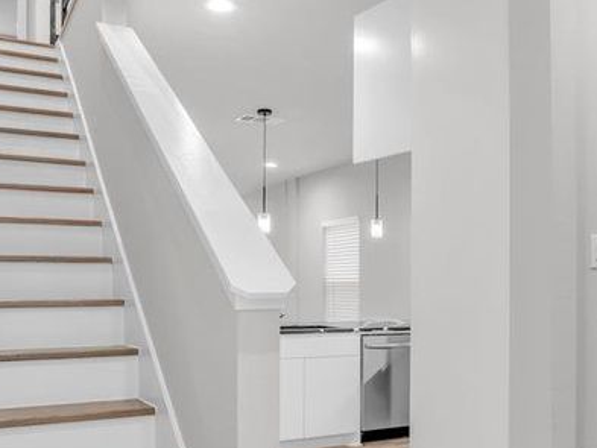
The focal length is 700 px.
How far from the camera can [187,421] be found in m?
2.13

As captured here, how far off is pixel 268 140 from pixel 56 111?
3287mm

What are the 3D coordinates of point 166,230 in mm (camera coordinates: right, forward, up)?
(-439, 2396, -26)

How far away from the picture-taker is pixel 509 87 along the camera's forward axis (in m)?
2.46

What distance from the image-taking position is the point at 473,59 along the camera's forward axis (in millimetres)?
2690

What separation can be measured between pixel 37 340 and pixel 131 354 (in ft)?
1.29

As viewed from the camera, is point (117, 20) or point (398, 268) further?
point (398, 268)

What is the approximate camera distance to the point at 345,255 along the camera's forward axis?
325 inches

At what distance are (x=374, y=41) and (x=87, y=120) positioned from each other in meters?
1.62

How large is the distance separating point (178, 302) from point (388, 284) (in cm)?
530

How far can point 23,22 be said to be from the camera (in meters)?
7.88

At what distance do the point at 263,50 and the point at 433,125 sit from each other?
1.96 meters

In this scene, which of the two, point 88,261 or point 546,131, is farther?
point 88,261

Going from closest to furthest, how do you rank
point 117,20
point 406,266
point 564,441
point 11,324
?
point 564,441 → point 11,324 → point 117,20 → point 406,266

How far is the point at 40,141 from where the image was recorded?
13.1 feet

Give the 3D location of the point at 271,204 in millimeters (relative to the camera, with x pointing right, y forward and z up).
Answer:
(-374, 10192, 262)

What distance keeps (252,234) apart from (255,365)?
0.39 m

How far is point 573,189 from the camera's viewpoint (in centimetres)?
231

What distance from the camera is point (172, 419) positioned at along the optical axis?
2226mm

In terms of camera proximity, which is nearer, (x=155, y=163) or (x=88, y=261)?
(x=155, y=163)

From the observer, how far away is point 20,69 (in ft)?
16.0

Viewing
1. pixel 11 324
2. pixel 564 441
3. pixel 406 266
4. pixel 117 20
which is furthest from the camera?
pixel 406 266

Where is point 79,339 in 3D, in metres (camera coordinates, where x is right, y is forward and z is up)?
(-0.86, 2.80, -0.46)
